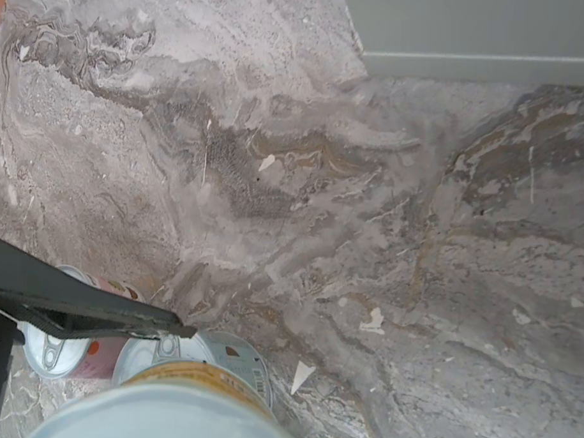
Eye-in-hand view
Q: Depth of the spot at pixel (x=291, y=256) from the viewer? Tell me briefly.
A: Roughly 279 millimetres.
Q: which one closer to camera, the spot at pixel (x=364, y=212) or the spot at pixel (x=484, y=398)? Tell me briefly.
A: The nearer one is the spot at pixel (x=484, y=398).
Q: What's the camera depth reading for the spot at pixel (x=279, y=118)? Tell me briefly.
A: The spot at pixel (x=279, y=118) sits about 311 millimetres away.
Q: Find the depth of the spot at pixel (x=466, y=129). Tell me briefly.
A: 267 millimetres or so.
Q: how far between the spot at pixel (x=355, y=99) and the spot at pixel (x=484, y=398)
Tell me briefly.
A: Close to 167 millimetres.
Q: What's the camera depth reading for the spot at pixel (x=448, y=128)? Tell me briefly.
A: 270 millimetres from the camera.
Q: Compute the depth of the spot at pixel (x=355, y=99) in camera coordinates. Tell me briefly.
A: Somewhere near 294 millimetres.
